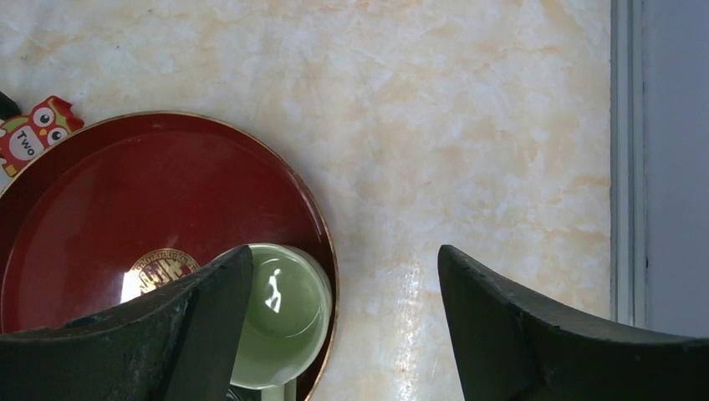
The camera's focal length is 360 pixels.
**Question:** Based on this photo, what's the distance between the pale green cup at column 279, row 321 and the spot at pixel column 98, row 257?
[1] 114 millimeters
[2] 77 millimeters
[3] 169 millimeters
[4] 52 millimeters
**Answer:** 3

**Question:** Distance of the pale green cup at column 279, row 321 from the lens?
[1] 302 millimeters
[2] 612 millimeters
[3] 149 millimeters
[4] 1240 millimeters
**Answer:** 1

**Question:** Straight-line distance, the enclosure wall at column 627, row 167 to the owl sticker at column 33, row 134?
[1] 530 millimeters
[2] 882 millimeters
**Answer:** 1

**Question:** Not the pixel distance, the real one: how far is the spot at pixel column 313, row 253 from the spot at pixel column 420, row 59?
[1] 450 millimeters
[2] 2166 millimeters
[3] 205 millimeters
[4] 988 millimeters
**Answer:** 3

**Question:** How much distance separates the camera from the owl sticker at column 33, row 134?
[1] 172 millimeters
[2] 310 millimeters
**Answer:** 2

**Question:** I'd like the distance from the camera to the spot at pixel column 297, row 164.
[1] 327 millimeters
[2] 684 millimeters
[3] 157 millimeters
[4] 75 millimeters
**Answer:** 1

